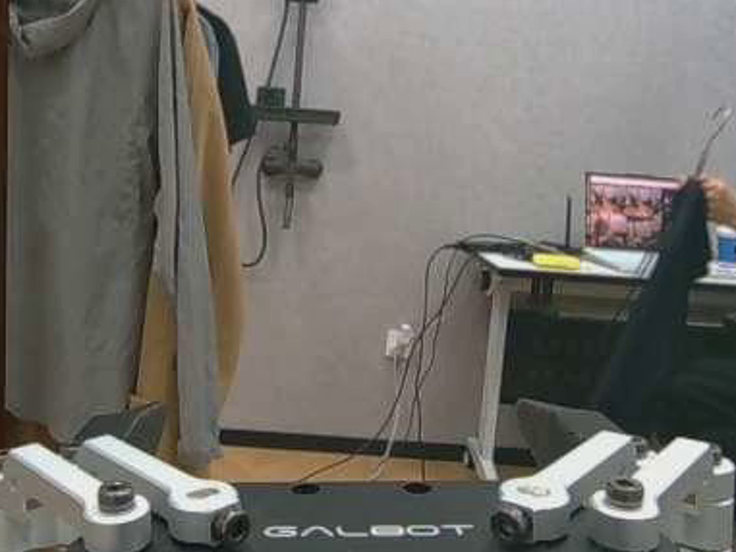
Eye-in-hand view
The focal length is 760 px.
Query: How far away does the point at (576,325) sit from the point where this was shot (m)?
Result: 2.33 m
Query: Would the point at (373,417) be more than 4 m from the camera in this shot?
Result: no
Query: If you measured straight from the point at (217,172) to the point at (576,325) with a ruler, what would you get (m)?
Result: 1.59 m
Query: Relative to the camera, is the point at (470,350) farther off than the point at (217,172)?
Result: yes
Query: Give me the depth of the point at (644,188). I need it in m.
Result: 2.32 m
